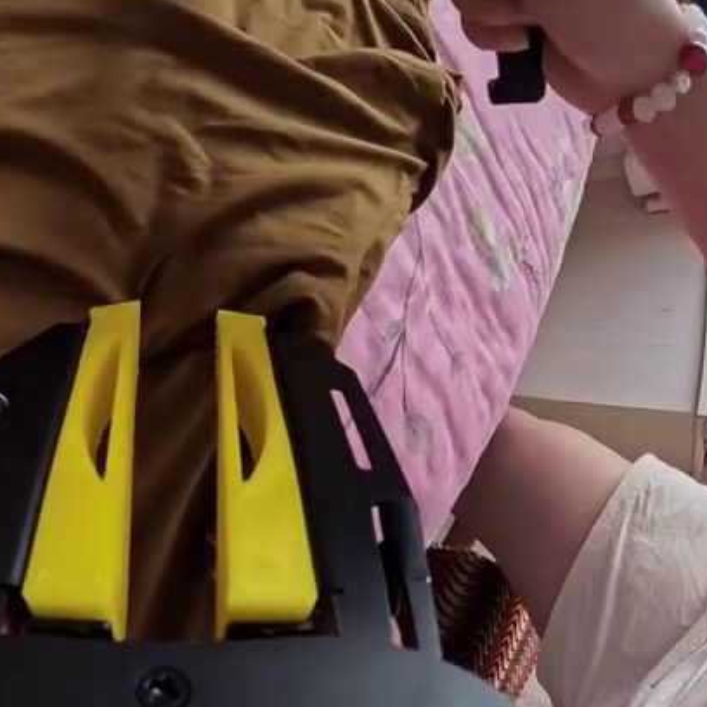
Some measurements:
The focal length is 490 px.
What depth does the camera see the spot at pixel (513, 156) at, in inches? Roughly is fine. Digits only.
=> 16
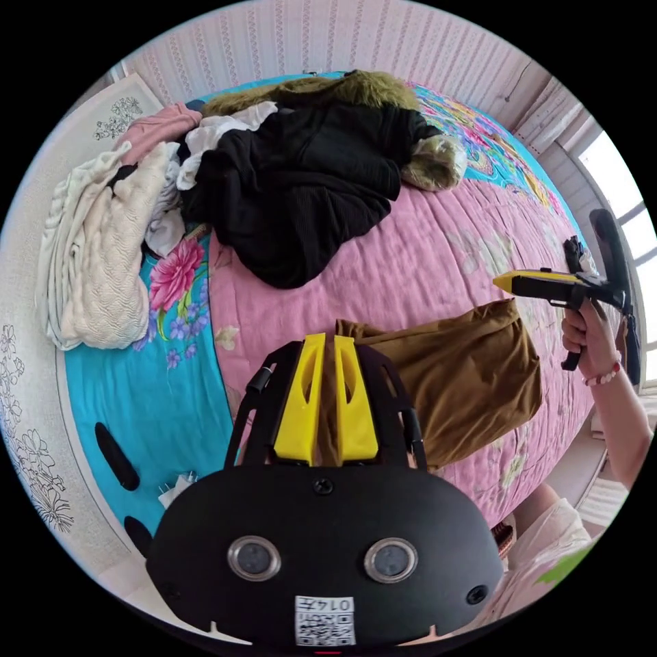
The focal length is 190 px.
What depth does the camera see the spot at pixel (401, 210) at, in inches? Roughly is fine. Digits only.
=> 10
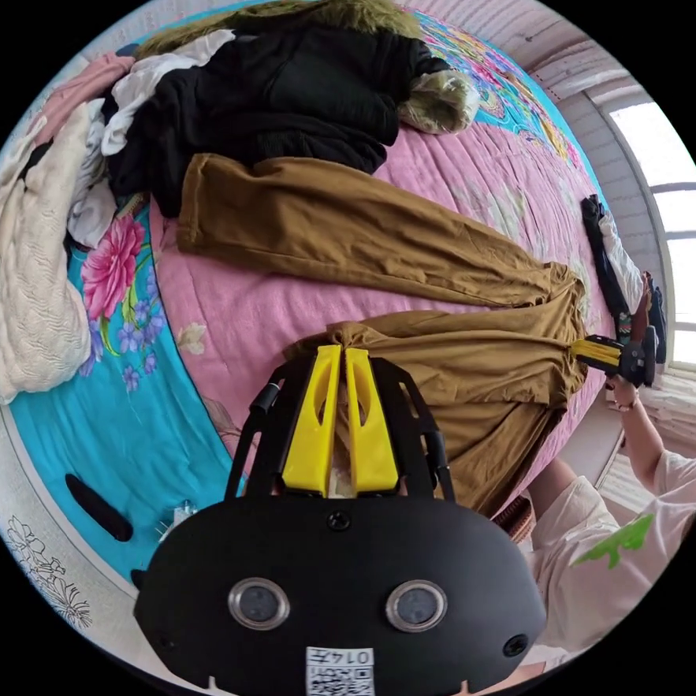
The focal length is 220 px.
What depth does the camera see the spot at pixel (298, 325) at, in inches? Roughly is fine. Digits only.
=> 8
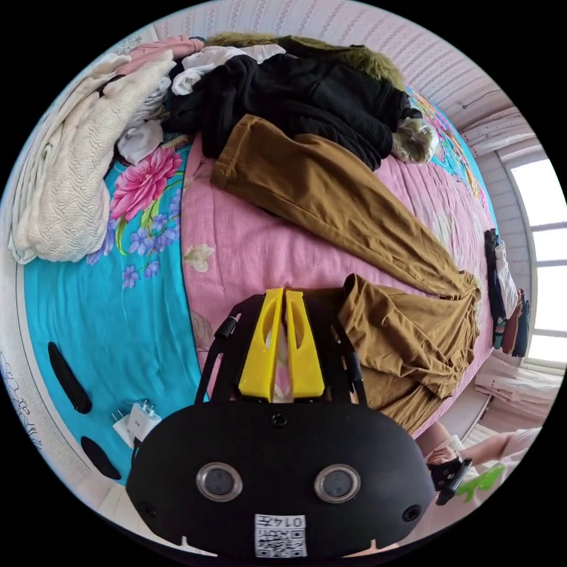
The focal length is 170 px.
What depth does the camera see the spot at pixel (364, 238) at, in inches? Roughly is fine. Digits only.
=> 8
